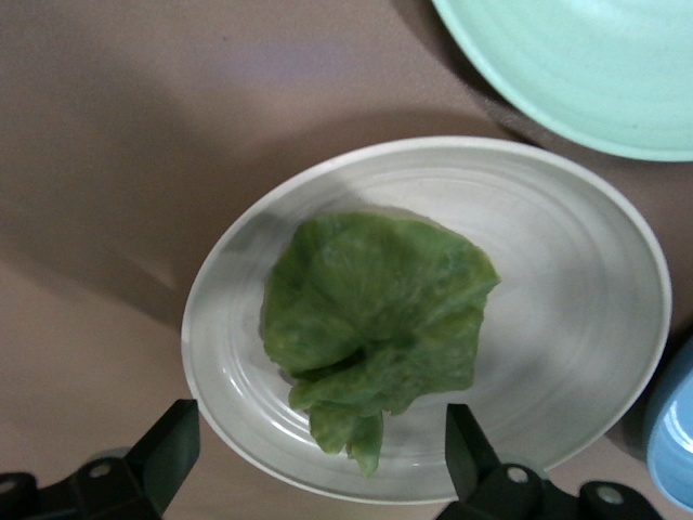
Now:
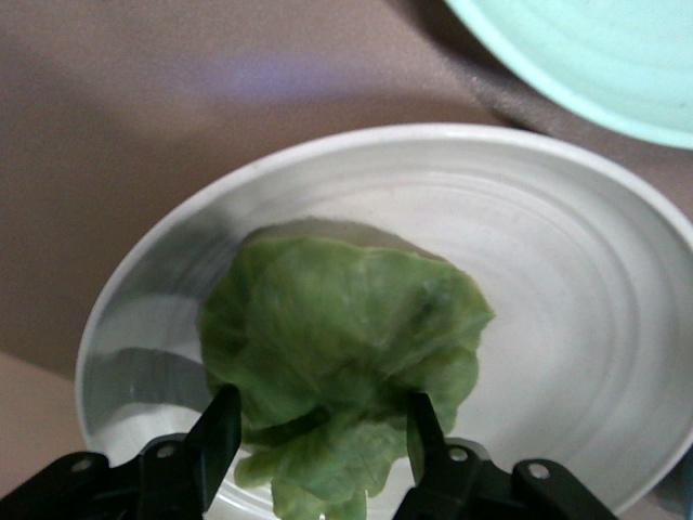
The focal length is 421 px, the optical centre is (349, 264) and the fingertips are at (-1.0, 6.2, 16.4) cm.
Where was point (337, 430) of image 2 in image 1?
[374, 364]
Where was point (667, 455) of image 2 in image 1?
[627, 396]
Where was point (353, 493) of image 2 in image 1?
[380, 410]
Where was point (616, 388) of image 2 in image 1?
[590, 344]
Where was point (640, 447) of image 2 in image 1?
[608, 392]
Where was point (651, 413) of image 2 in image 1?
[616, 364]
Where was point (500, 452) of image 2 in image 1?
[498, 395]
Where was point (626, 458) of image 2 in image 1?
[597, 401]
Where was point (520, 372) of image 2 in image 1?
[515, 328]
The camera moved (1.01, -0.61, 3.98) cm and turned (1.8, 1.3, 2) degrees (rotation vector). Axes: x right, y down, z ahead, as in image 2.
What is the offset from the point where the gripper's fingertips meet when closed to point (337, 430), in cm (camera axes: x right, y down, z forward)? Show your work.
In image 1: (374, 364)
Lens distortion: small
Without the rotation = (374, 364) rotated by (-1.8, -1.3, -2) degrees = (368, 377)
Parallax in y = 377 - 430 = -53 px
Pixels from centre = 377 - 264 = 113 px
Depth = (focal length · move down - pixels from centre · move ahead) / parallax = (421 · (-0.61) - 113 · 3.98) / (-53) = (-256.81 - 449.74) / (-53) = -706.55 / (-53) = 13.3 cm
Right of the camera = (x - centre x) · depth / focal length = (337 - 349) · 13.3 / 421 = -0.4 cm
Down from the camera = (y - centre y) · depth / focal length = (430 - 264) · 13.3 / 421 = 5.2 cm
Offset = (right, down, depth) - fingertips = (-0.4, 5.2, 13.3) - (-1.0, 6.2, 16.4) = (0.6, -1.0, -3.1) cm
Between the fingers? maybe
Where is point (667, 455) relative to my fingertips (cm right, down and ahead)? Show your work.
In image 1: (627, 396)
Lens distortion: small
Without the rotation = (627, 396) rotated by (-1.8, -1.3, -2) degrees = (621, 399)
Parallax in y = 399 - 455 = -56 px
Pixels from centre = 399 - 264 = 135 px
Depth = (focal length · move down - pixels from centre · move ahead) / parallax = (421 · (-0.61) - 135 · 3.98) / (-56) = (-256.81 - 537.3) / (-56) = -794.11 / (-56) = 14.2 cm
Right of the camera = (x - centre x) · depth / focal length = (667 - 349) · 14.2 / 421 = 10.7 cm
Down from the camera = (y - centre y) · depth / focal length = (455 - 264) · 14.2 / 421 = 6.4 cm
Offset = (right, down, depth) - fingertips = (10.7, 6.4, 14.2) - (-1.0, 6.2, 16.4) = (11.7, 0.2, -2.2) cm
Between the fingers? no
